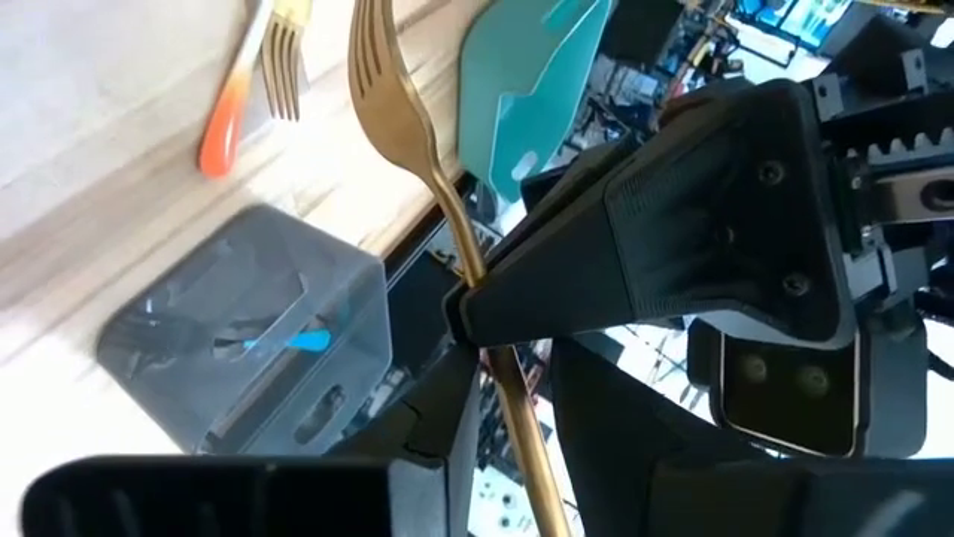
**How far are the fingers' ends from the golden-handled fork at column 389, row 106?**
6.2 centimeters.

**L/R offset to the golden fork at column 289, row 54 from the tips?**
Left: 10.6 centimeters.

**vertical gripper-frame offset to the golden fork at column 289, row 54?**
Up: 7.3 centimeters.

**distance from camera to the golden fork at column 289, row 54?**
24.8 centimeters.

